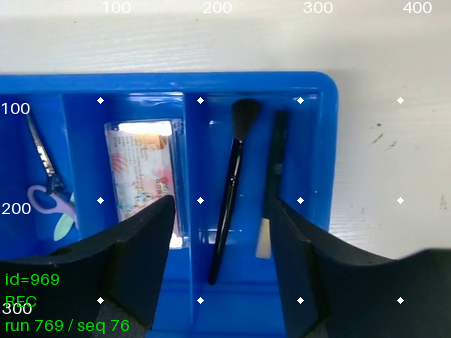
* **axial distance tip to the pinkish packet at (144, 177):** 0.063 meters
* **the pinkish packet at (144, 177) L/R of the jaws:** left
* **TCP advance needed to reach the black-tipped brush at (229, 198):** 0.055 meters
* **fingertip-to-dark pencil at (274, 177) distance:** 0.099 meters
